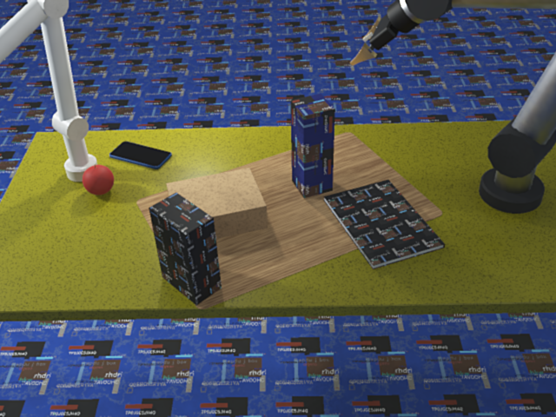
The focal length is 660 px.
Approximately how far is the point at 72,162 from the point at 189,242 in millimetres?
522

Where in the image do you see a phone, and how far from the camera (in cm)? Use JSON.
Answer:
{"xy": [141, 155], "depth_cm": 157.3}

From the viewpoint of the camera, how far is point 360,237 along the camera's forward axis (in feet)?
4.329

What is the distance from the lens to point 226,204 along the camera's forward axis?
1334 mm

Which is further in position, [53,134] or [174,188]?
[53,134]

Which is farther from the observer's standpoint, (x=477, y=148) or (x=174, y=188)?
(x=477, y=148)

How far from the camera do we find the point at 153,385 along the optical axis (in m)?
1.929

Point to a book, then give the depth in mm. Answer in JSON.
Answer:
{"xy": [382, 223], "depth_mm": 1350}

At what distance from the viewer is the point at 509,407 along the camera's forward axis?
1.844m

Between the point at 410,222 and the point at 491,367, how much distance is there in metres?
0.823

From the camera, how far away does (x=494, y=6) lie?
122.2cm

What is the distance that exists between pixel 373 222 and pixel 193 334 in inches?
36.60

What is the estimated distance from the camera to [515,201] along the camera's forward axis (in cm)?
136.0

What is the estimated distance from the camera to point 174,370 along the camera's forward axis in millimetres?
1968

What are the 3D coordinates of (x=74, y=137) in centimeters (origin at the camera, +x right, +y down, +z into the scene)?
(-44.5, -15.4, 143.6)

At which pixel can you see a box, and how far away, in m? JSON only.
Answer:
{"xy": [312, 144], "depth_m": 1.357}

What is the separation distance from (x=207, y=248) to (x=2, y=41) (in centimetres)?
55.4

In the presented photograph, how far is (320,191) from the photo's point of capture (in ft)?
4.735

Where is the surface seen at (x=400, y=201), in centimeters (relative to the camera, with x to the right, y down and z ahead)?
(26.1, -1.6, 140.5)
